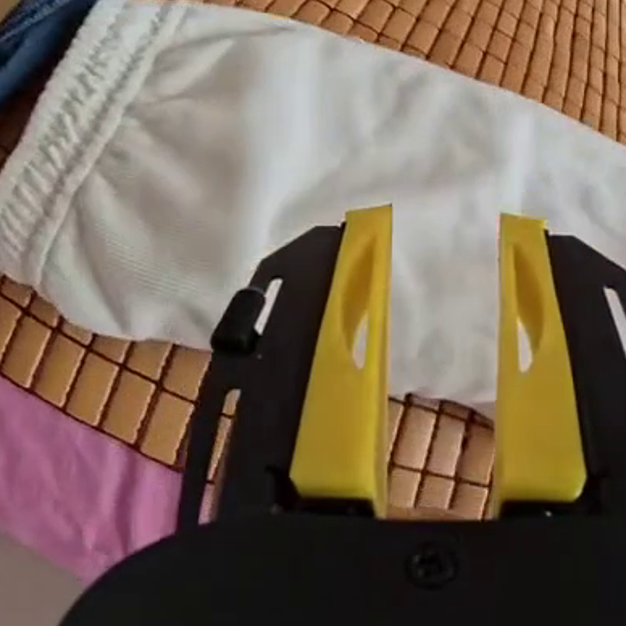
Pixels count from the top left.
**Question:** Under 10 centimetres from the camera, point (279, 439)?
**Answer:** yes

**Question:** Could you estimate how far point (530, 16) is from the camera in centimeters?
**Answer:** 36.5 centimetres

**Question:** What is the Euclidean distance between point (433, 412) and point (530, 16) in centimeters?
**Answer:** 40.7 centimetres

